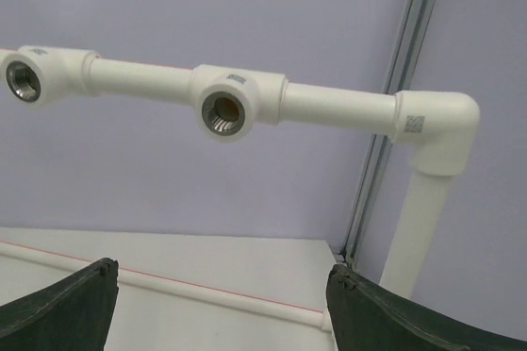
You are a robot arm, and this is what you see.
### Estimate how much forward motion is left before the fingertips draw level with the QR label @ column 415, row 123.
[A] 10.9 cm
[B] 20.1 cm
[A]

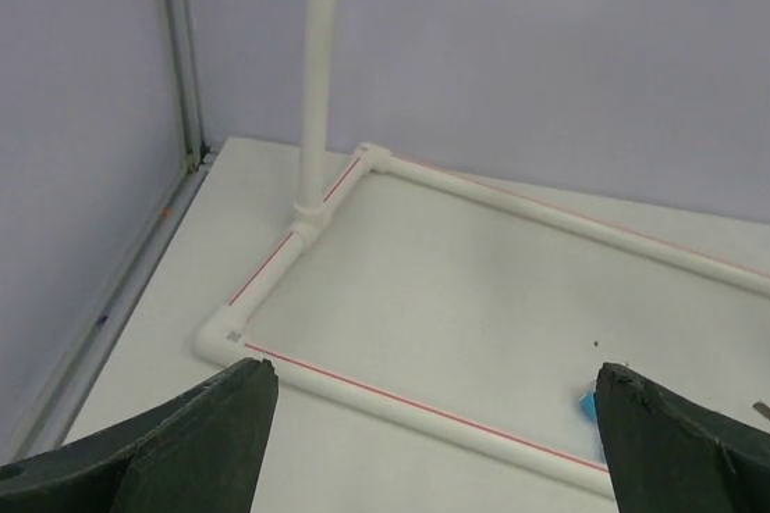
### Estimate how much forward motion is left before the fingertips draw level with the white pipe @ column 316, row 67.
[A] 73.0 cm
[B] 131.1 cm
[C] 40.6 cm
[C]

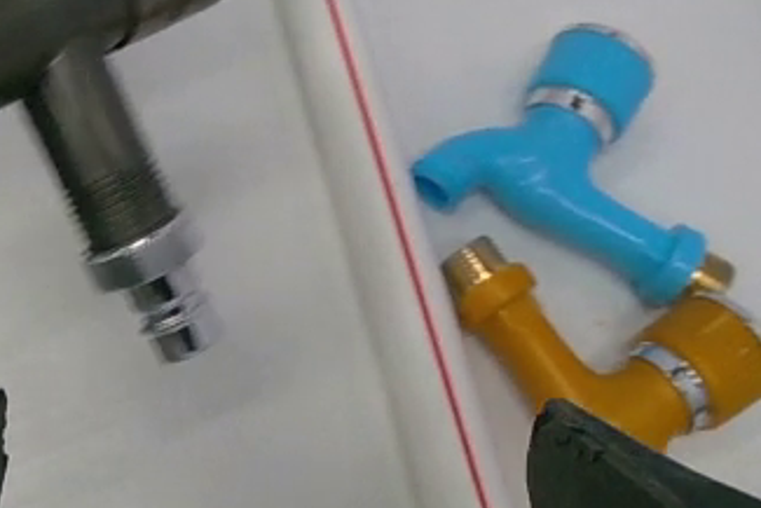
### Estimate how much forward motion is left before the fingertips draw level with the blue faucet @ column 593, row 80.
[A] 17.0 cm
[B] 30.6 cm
[A]

